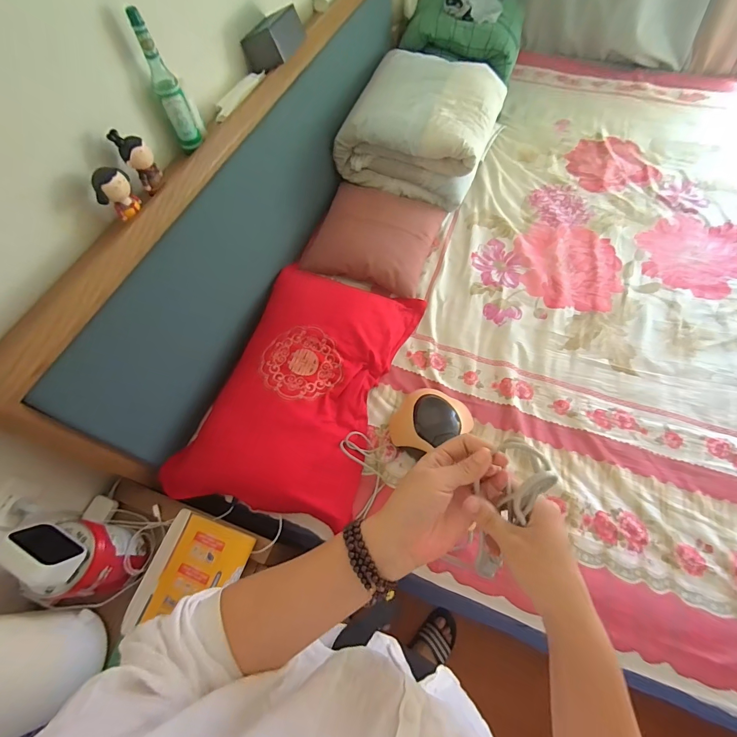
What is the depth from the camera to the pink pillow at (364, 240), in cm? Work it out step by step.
Edge pixels: (320, 224), (429, 254)
True span parallel to the image plane ≈ 36.8 cm
Apparent span = √((429 − 320)² + (254 − 224)²) = 113 px
Focal length ≈ 380 px
Depth = focal length × true span ÷ apparent span = 380 × 36.8 ÷ 113 = 123.8 cm
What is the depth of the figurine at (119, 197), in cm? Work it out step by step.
Edge pixels: (100, 167), (129, 220)
True span parallel to the image plane ≈ 11.1 cm
Apparent span = √((129 − 100)² + (220 − 167)²) = 60 px
Depth = focal length × true span ÷ apparent span = 380 × 11.1 ÷ 60 = 70.3 cm
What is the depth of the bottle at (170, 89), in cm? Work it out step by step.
Edge pixels: (129, 5), (198, 147)
True span parallel to the image plane ≈ 30.9 cm
Apparent span = √((198 − 129)² + (147 − 5)²) = 158 px
Depth = focal length × true span ÷ apparent span = 380 × 30.9 ÷ 158 = 74.3 cm
